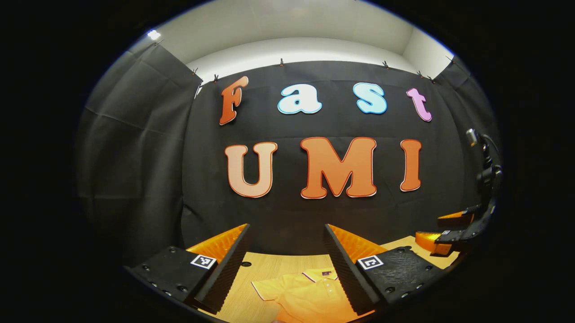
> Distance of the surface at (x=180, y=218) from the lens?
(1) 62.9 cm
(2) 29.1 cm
1
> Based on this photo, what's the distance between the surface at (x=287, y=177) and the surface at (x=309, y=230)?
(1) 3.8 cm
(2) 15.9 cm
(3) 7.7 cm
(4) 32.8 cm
4
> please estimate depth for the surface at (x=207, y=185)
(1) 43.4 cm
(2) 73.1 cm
2
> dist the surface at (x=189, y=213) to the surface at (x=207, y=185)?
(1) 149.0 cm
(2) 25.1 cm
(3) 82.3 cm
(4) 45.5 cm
2
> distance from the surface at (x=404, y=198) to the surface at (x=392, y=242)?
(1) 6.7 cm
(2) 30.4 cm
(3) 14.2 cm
2
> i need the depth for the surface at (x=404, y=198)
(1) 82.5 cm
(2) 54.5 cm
2
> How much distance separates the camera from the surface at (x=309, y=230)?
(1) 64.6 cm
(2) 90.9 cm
1
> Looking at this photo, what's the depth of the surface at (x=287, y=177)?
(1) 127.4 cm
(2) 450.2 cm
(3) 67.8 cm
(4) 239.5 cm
3
